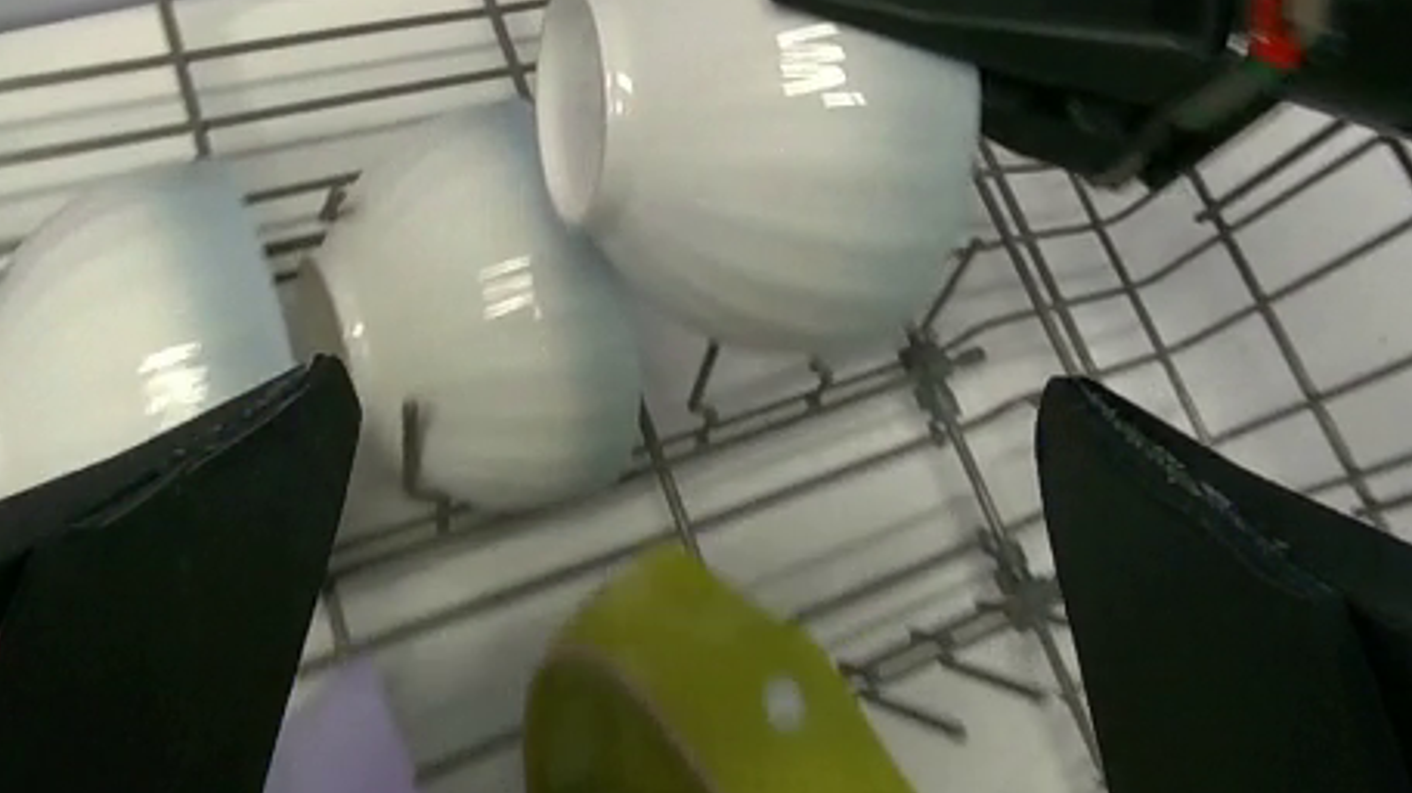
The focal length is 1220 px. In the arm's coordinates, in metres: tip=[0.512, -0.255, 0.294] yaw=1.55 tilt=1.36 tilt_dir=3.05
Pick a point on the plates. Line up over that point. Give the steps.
Plates: at (682, 744)
Spot straight below the gripper: (441, 670)
Gap right in the image ≈ 0.022 m
Gap up in the image ≈ -0.034 m
Image right, in the arm's axes = (cos(yaw), sin(yaw)) = (cos(1.55), sin(1.55)) = (0.021, 1.000)
Image up, in the arm's axes = (-sin(yaw), cos(yaw)) = (-1.000, 0.021)
Move = gap right × image right + gap up × image up = 0.022 × (0.021, 1.000) + (-0.034) × (-1.000, 0.021) = (0.034, 0.021) m
Goal = tip + move = (0.512, -0.255) + (0.034, 0.021) = (0.546, -0.234) m
Length of the move = √(0.034² + 0.021²) = 0.040 m
Already lined up (within 0.02 m)? 0.040 ≥ 0.02, so no
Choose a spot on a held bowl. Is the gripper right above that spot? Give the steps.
Held bowl: at (744, 91)
Spot straight below the gripper: (441, 670)
Gap right in the image ≈ 0.020 m
Gap up in the image ≈ 0.077 m
Image right, in the arm's axes = (cos(yaw), sin(yaw)) = (cos(1.55), sin(1.55)) = (0.021, 1.000)
Image up, in the arm's axes = (-sin(yaw), cos(yaw)) = (-1.000, 0.021)
Move = gap right × image right + gap up × image up = 0.020 × (0.021, 1.000) + 0.077 × (-1.000, 0.021) = (-0.077, 0.022) m
Goal = tip + move = (0.512, -0.255) + (-0.077, 0.022) = (0.435, -0.233) m
Length of the move = √((-0.077)² + 0.022²) = 0.080 m
Lined up (within 0.02 m)? 0.080 ≥ 0.02, so no
